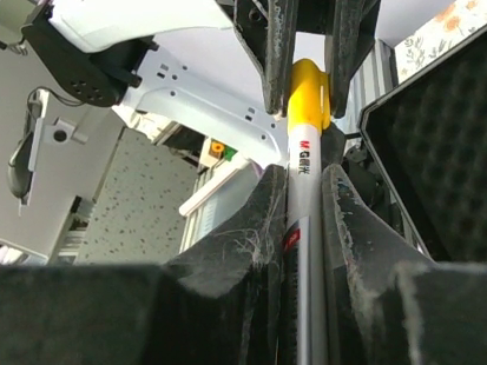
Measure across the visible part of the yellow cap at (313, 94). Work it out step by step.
True size ≈ 1.4 cm
Edges: (290, 94), (328, 94)
Apparent size = 328 - 290 = 38 px
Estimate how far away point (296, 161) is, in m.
0.147
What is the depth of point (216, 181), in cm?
105.8
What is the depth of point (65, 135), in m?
0.955
